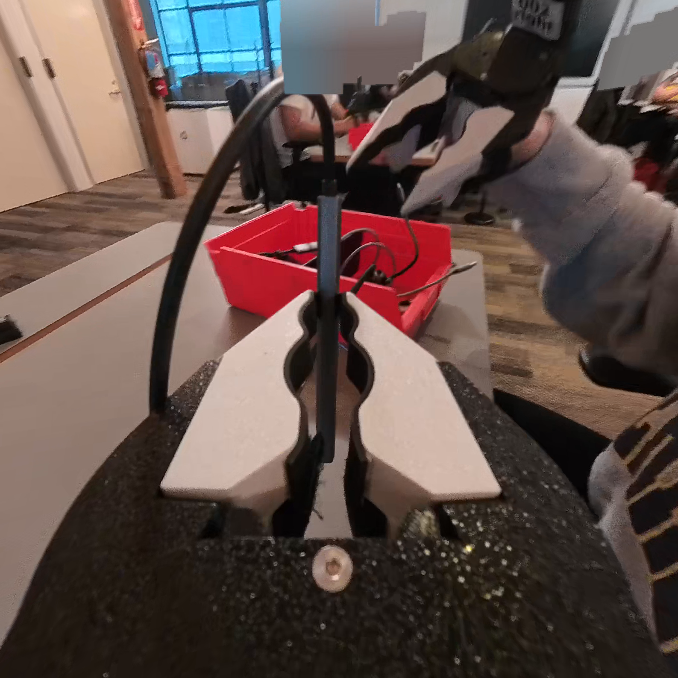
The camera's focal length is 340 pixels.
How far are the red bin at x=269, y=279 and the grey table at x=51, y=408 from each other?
27.5 centimetres
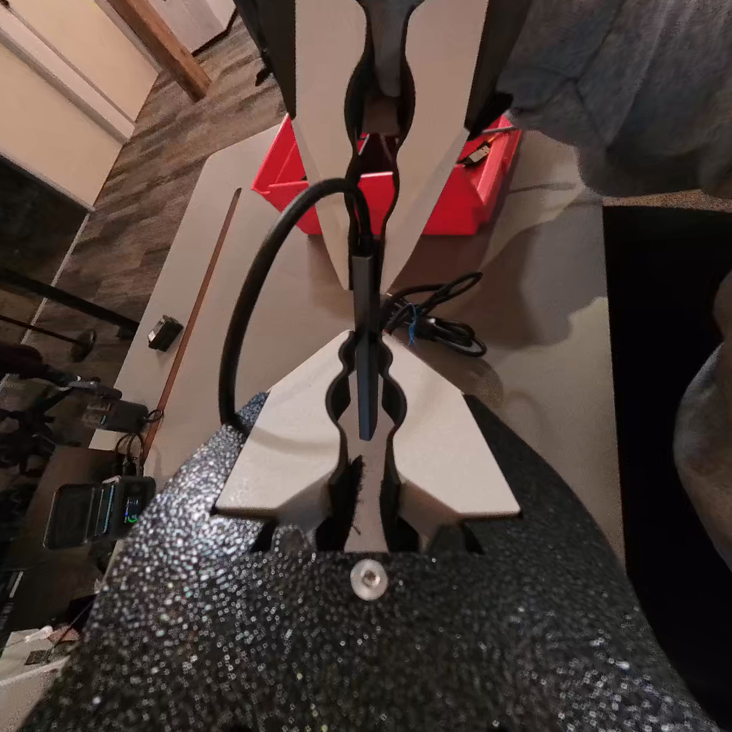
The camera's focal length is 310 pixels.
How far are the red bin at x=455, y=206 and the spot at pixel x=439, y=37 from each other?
22.4 centimetres
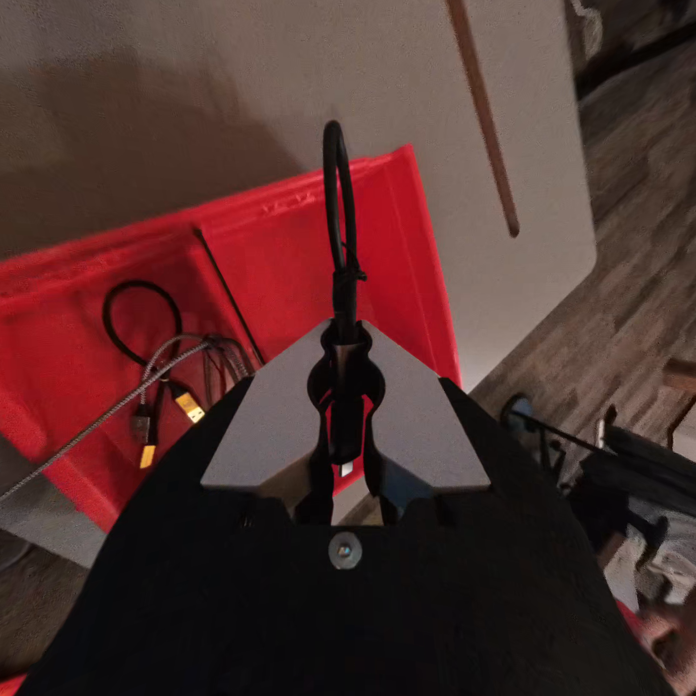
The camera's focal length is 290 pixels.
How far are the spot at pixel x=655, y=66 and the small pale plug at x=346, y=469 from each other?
268.5 centimetres
